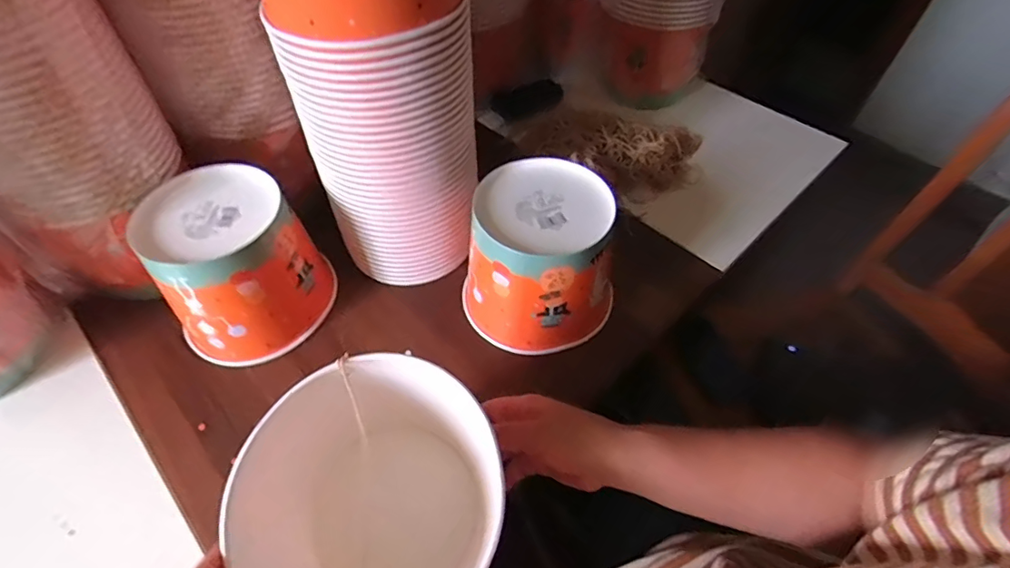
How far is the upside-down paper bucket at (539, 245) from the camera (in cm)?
50.6
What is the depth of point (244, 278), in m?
0.442
